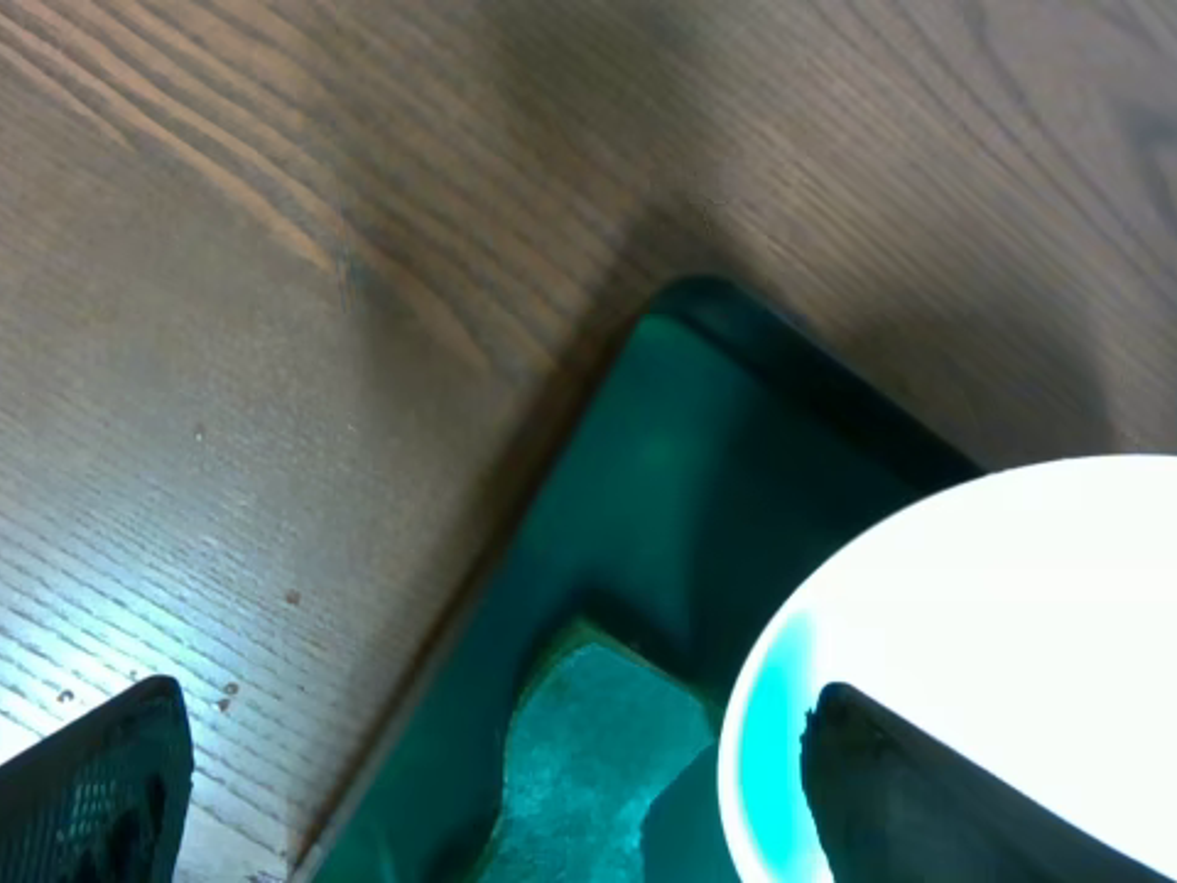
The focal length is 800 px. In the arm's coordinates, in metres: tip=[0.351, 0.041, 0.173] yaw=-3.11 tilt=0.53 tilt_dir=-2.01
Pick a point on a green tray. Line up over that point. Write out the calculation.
Green tray: at (741, 454)
Where the gripper would land: (353, 546)
Offset right in the picture ≈ 0.148 m
Offset up in the picture ≈ 0.032 m
Picture right, in the arm's axes = (cos(yaw), sin(yaw)) = (cos(-3.11), sin(-3.11)) = (-1.000, -0.032)
Picture up, in the arm's axes = (-sin(yaw), cos(yaw)) = (0.032, -1.000)
Move = offset right × picture right + offset up × picture up = 0.148 × (-1.000, -0.032) + 0.032 × (0.032, -1.000) = (-0.147, -0.037) m
Target = tip + move = (0.351, 0.041) + (-0.147, -0.037) = (0.204, 0.004) m
Length of the move = √((-0.147)² + (-0.037)²) = 0.152 m
Lined up before the move (within 0.02 m)? 0.152 ≥ 0.02, so no
